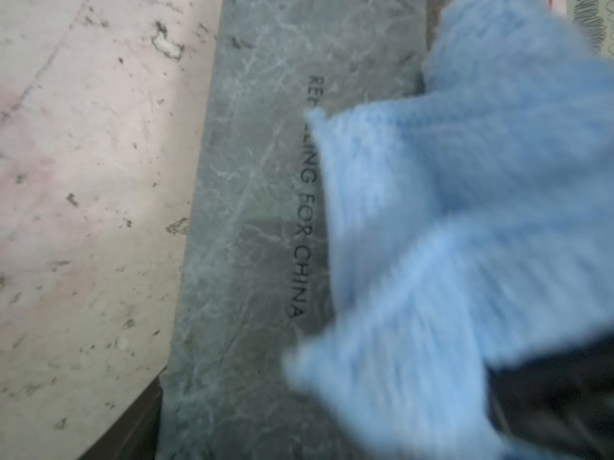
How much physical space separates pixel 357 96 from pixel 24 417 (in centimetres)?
13.3

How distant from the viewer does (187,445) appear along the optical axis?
63 millimetres

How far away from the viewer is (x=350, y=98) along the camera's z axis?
0.252 feet

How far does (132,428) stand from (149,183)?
0.070 metres

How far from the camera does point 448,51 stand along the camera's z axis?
0.237 feet

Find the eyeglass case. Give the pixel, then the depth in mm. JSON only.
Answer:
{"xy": [251, 239], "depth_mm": 70}

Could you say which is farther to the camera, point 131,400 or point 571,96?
point 131,400

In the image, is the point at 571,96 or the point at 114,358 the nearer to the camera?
the point at 571,96

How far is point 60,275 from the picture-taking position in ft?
0.240

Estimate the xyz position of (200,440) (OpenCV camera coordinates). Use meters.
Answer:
(-0.027, 0.049, 0.063)

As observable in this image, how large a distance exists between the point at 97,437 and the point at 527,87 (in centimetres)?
14.8

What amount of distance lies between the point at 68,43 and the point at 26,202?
4.9 cm

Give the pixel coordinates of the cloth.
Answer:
(475,219)

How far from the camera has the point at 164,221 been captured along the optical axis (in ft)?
0.297

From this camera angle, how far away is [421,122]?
71 millimetres

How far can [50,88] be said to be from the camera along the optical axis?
0.071 meters

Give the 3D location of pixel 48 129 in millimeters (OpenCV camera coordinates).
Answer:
(-80, -29, 71)

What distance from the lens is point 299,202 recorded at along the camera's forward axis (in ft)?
0.235

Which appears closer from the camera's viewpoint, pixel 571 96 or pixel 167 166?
pixel 571 96
